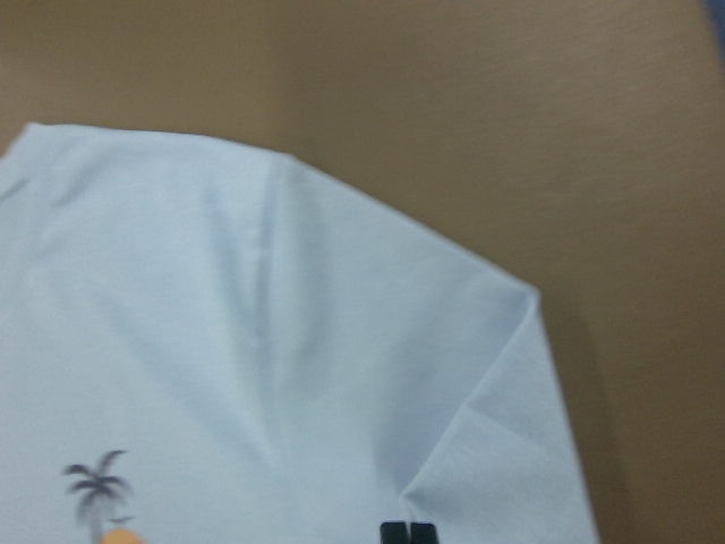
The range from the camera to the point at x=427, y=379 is 0.195 m.
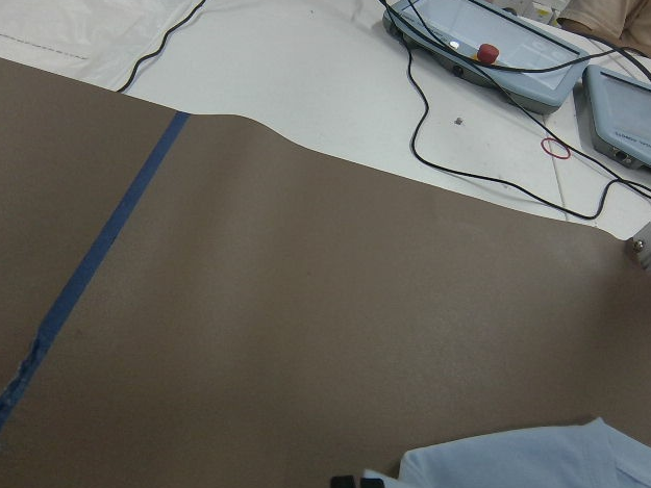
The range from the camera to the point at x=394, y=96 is 0.653 m.
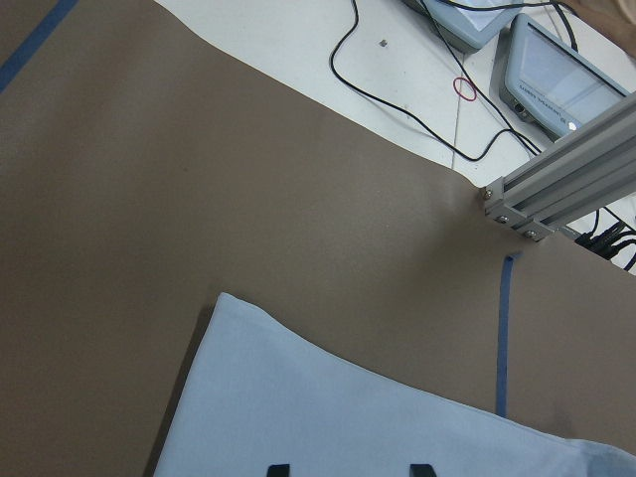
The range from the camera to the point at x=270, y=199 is 0.332 m.
